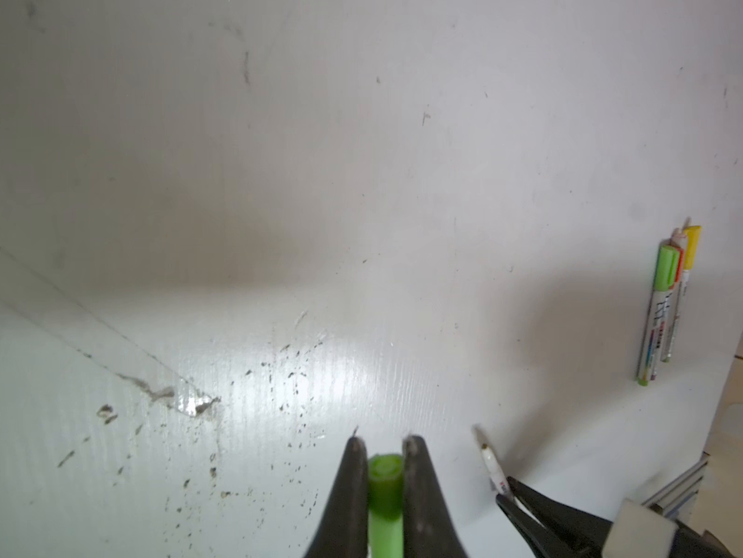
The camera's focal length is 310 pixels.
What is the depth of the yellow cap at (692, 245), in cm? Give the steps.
Actual size ≈ 3.9 cm
Endpoints: (692, 226), (692, 267)
Size in the image = 267 − 226 = 41 px
Depth = focal length × actual size / size in the image = 310 × 3.9 / 41 = 29.5 cm
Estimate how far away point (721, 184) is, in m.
0.33
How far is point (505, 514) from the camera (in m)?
0.24
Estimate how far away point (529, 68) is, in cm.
17.5
